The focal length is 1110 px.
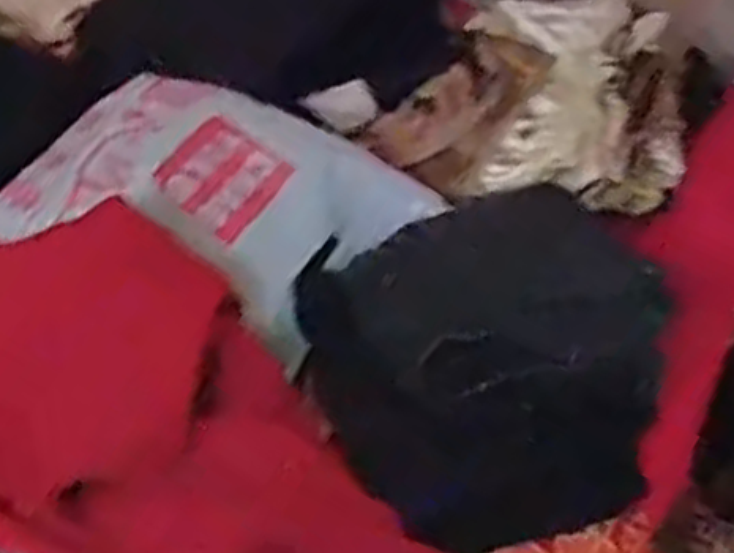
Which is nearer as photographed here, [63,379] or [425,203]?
[63,379]

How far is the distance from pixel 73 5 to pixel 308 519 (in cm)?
77.2

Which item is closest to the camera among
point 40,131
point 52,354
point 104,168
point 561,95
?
point 52,354

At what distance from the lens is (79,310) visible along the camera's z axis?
2.847 ft

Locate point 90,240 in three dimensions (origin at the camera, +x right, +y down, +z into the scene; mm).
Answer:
(-215, -27, 871)

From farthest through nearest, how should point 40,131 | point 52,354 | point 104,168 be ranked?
1. point 40,131
2. point 104,168
3. point 52,354

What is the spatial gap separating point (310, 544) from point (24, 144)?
0.586 meters

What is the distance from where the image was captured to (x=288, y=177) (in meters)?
0.979

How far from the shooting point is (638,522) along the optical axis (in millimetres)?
934

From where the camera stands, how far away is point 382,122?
1165 millimetres

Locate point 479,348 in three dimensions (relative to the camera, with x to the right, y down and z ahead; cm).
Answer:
(10.3, 6.6, 102.1)

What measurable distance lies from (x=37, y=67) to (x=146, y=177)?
1.148 feet

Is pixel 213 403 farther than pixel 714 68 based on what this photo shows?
No

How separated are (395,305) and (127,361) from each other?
256mm

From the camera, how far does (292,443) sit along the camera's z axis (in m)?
0.880

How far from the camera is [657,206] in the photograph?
43.11 inches

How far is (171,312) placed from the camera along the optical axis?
2.886 feet

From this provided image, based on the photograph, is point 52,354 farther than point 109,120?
No

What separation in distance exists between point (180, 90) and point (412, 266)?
26.8cm

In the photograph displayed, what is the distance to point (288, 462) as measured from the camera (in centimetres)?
87.8

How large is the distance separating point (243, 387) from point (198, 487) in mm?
86

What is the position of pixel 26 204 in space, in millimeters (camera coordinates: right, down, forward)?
(-302, -63, 997)

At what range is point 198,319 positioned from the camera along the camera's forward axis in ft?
2.895
